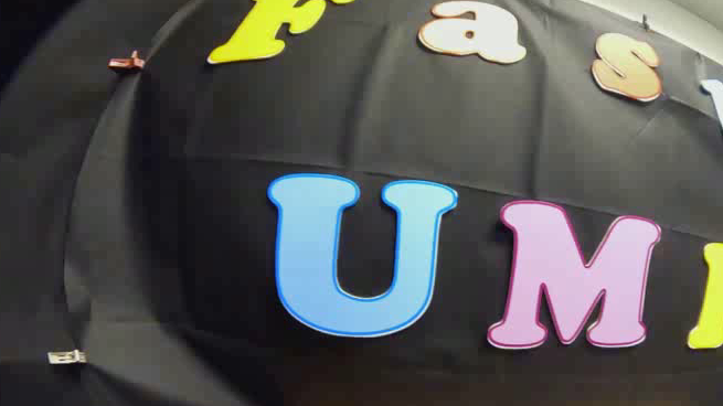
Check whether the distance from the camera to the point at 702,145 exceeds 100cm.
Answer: nope
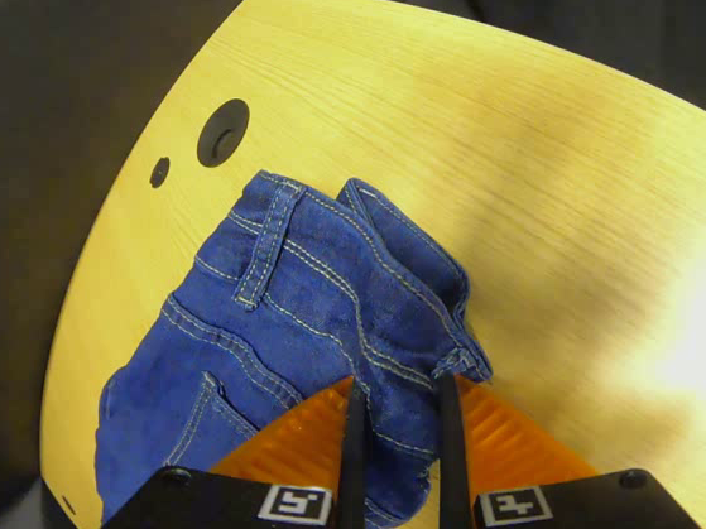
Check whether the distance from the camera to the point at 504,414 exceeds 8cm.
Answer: yep
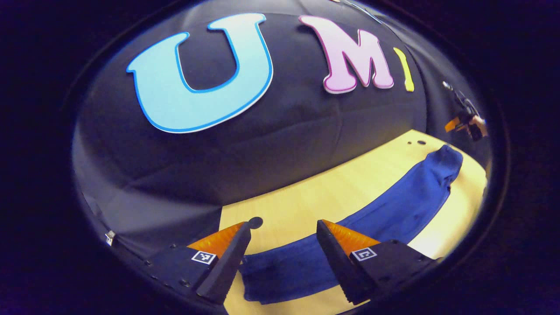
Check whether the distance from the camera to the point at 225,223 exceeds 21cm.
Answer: yep
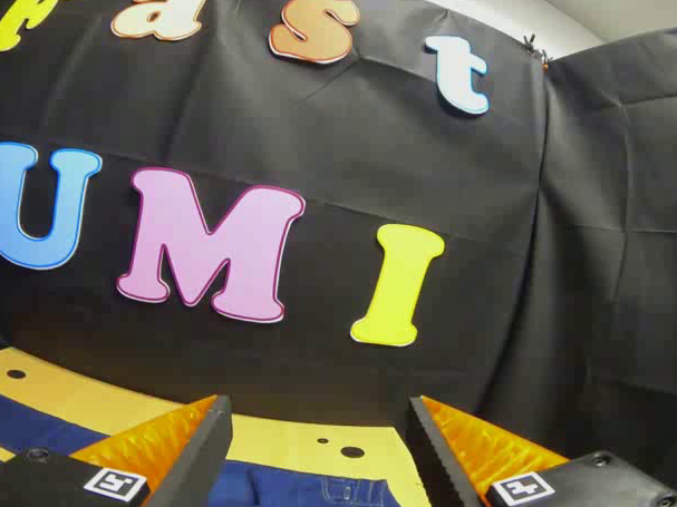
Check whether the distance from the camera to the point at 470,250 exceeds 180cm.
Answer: nope
